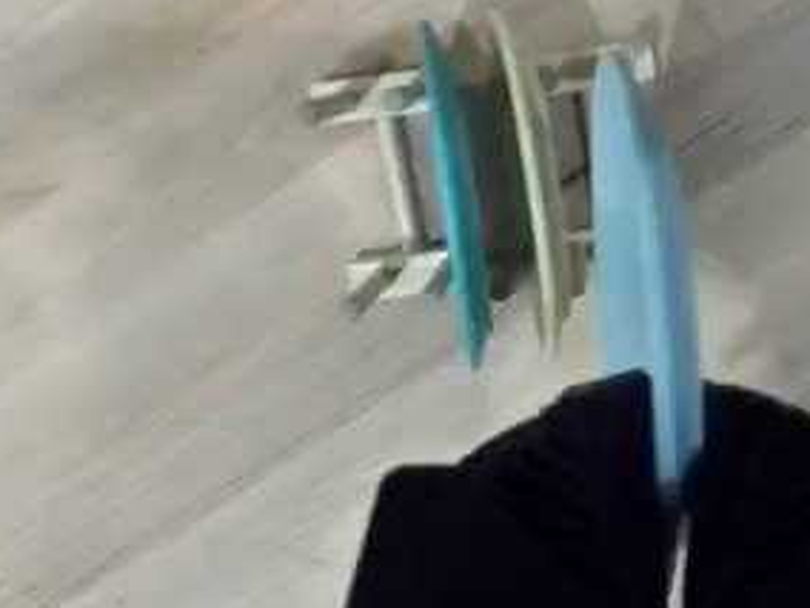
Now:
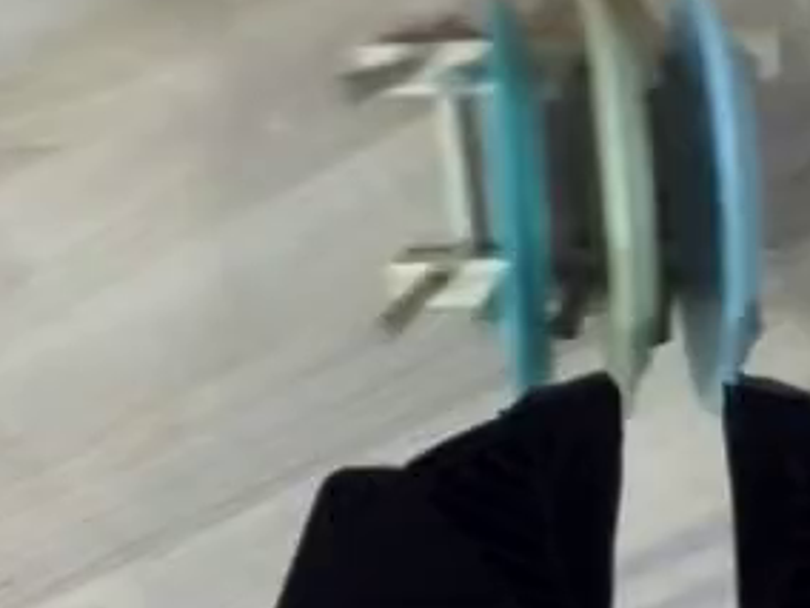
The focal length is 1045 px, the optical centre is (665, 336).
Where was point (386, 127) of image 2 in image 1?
[339, 141]
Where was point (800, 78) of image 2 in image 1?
[682, 60]
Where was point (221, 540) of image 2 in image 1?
[229, 520]
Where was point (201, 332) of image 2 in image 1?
[195, 335]
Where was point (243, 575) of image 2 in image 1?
[252, 549]
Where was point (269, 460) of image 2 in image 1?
[266, 442]
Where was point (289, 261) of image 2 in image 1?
[268, 263]
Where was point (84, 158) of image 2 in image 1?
[79, 193]
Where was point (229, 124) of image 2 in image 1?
[205, 150]
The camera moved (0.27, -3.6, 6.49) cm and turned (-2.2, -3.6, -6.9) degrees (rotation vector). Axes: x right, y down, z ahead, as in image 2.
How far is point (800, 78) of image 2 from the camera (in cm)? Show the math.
Match in image 1: (682, 60)
Lens distortion: small
Corrected for the turn = (682, 60) rotated by (2.2, 3.6, 6.9) degrees = (784, 24)
Parallax in y = 24 - 78 = -54 px
Pixels from centre = 24 - 336 = -312 px
Depth = (focal length * move down - pixels from centre * move ahead) / parallax = (1045 * (-3.6) - (-312) * 6.49) / (-54) = (-3762 - (-2024.88)) / (-54) = -1737.12 / (-54) = 32.2 cm
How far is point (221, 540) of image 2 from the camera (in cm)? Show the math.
Match in image 1: (229, 520)
Lens distortion: small
Corrected for the turn = (229, 520) rotated by (2.2, 3.6, 6.9) degrees = (290, 427)
Parallax in y = 427 - 540 = -113 px
Pixels from centre = 427 - 336 = 91 px
Depth = (focal length * move down - pixels from centre * move ahead) / parallax = (1045 * (-3.6) - 91 * 6.49) / (-113) = (-3762 - 590.59) / (-113) = -4352.59 / (-113) = 38.5 cm
